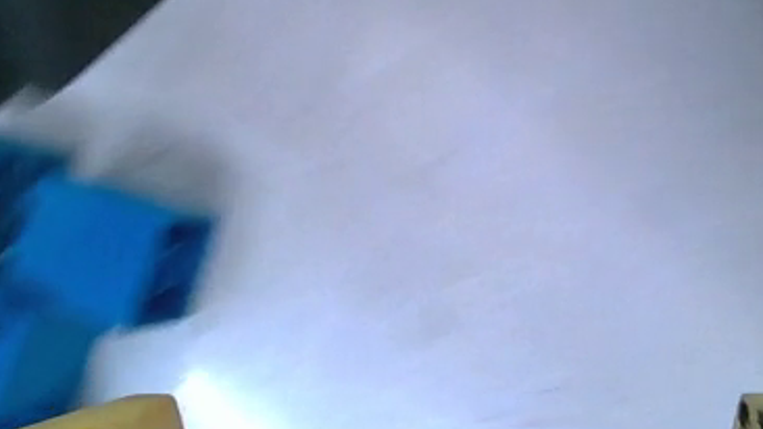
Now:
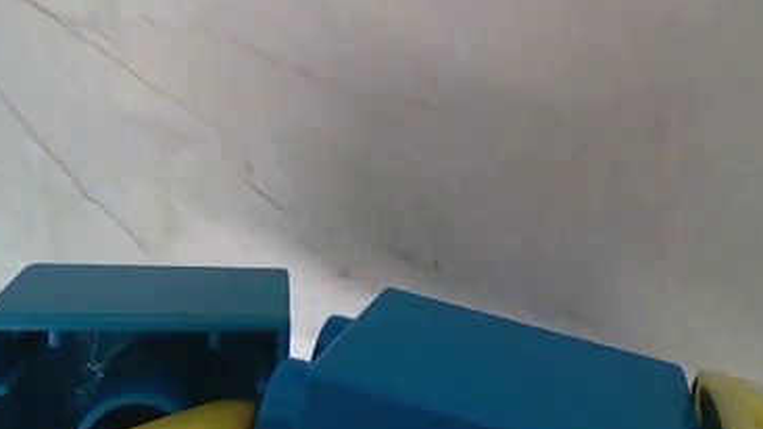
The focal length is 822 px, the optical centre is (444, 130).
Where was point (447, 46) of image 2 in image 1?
[651, 266]
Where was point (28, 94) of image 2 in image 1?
[357, 215]
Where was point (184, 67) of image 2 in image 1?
[472, 229]
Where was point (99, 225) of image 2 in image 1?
[382, 314]
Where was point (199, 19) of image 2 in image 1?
[490, 201]
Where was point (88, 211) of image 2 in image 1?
[378, 303]
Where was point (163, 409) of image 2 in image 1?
on the gripper
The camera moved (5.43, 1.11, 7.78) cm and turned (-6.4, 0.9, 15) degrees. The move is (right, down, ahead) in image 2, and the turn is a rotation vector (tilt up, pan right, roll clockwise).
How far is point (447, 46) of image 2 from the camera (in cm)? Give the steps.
In image 1: (651, 266)
Lens distortion: small
Without the rotation = (651, 266) rotated by (6.4, -0.9, -15) degrees = (652, 118)
Parallax in x = 652 - 447 = 205 px
Pixels from centre = 652 - 444 = 208 px
Depth = (focal length * move right - pixels from centre * move ahead) / parallax = (822 * 5.43 - 208 * 7.78) / 205 = (4463.46 - 1618.24) / 205 = 2845.22 / 205 = 13.9 cm
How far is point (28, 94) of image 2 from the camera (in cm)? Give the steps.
In image 1: (357, 215)
Lens distortion: small
Without the rotation = (357, 215) rotated by (6.4, -0.9, -15) degrees = (358, 145)
Parallax in x = 358 - 28 = 330 px
Pixels from centre = 358 - 444 = -86 px
Depth = (focal length * move right - pixels from centre * move ahead) / parallax = (822 * 5.43 - (-86) * 7.78) / 330 = (4463.46 - (-669.08)) / 330 = 5132.54 / 330 = 15.6 cm
